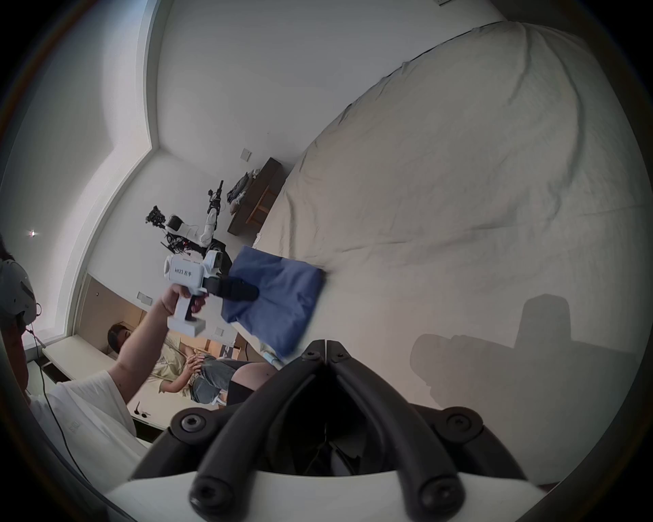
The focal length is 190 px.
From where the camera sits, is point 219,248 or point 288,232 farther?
point 219,248

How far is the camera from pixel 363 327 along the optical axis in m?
0.234

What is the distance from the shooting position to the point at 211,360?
753 mm

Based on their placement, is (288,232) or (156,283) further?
(156,283)

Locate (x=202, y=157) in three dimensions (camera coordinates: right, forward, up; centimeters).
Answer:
(-155.4, 187.5, 130.2)

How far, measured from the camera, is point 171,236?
1359 mm

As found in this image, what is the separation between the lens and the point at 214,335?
6.521 ft

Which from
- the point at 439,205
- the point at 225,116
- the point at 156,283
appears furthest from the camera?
the point at 156,283

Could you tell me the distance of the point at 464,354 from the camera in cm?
12.6

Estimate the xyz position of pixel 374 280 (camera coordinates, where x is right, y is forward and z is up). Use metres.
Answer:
(0.065, 0.255, -0.026)

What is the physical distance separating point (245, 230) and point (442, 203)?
2522mm

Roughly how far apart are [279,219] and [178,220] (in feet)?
3.501

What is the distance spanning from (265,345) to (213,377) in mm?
587

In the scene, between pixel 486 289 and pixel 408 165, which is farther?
pixel 408 165

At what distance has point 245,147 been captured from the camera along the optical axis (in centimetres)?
165.6

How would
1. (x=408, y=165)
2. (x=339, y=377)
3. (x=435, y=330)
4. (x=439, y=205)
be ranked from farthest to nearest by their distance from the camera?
(x=408, y=165) > (x=439, y=205) > (x=435, y=330) > (x=339, y=377)

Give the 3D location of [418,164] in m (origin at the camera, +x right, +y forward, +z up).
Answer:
(0.155, 0.274, 0.163)

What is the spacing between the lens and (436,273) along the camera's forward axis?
0.604 feet

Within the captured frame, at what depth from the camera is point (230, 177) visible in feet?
7.098

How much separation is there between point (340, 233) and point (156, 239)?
2531 mm

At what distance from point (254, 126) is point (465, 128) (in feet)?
5.868

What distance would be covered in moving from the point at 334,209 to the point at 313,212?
0.413 feet

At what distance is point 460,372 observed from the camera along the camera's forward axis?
0.392 feet
